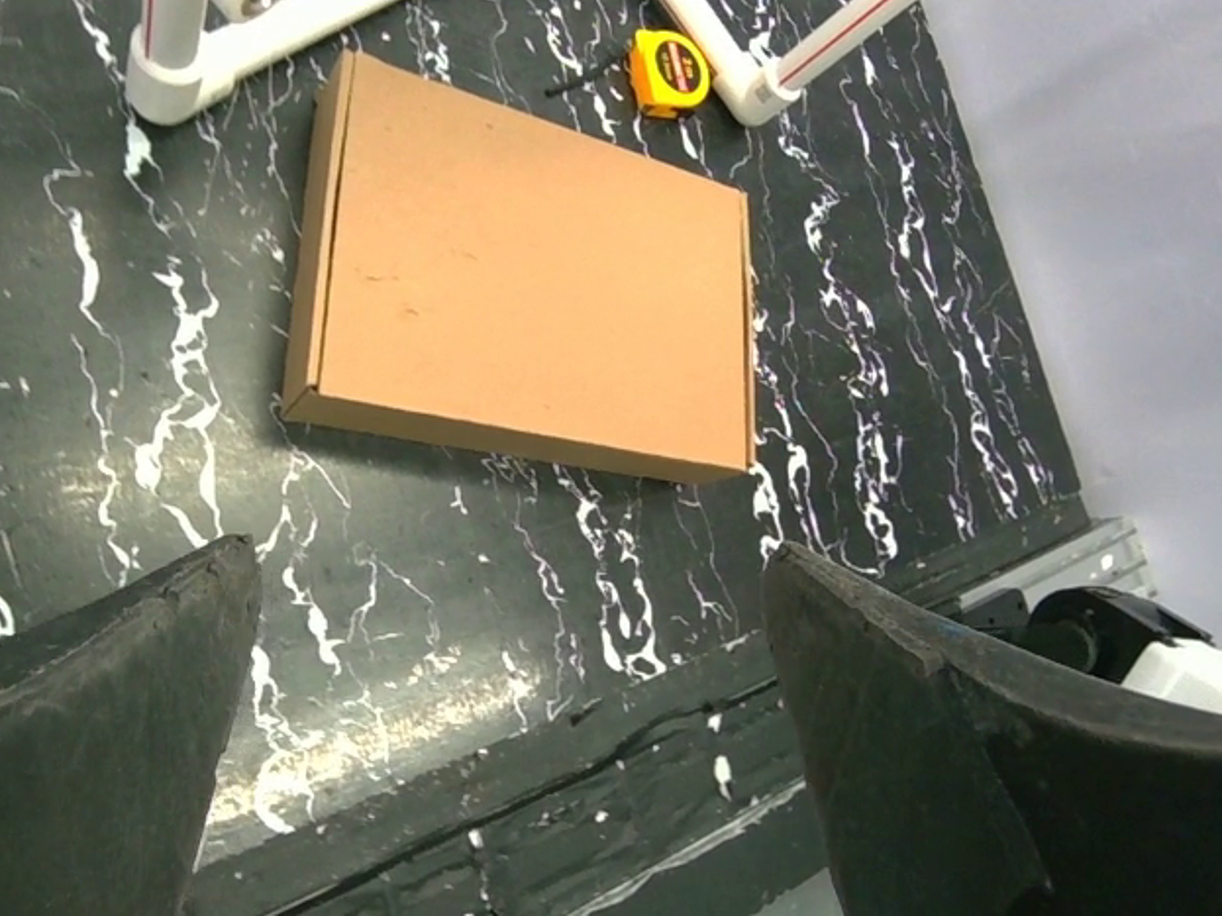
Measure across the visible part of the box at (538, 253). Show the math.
Real size ≈ 18.7 cm
Edges: (508, 451), (559, 126)
Size in the image = √((559 − 508)² + (451 − 126)²) = 329 px
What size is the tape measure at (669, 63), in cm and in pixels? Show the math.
Real size ≈ 5.9 cm
Edges: (669, 32), (669, 116)
Size in the image = 116 − 32 = 84 px
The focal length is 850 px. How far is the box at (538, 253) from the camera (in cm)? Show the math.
Depth = focal length × real size ÷ size in the image = 850 × 18.7 ÷ 329 = 48.3 cm
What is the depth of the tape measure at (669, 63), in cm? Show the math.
Depth = focal length × real size ÷ size in the image = 850 × 5.9 ÷ 84 = 59.7 cm
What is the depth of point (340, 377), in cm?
38.9
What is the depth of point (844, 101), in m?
0.706
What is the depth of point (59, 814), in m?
0.086
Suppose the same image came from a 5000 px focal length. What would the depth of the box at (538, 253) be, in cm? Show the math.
Depth = focal length × real size ÷ size in the image = 5000 × 18.7 ÷ 329 = 284.2 cm
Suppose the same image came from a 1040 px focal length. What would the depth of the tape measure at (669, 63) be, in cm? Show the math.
Depth = focal length × real size ÷ size in the image = 1040 × 5.9 ÷ 84 = 73.0 cm
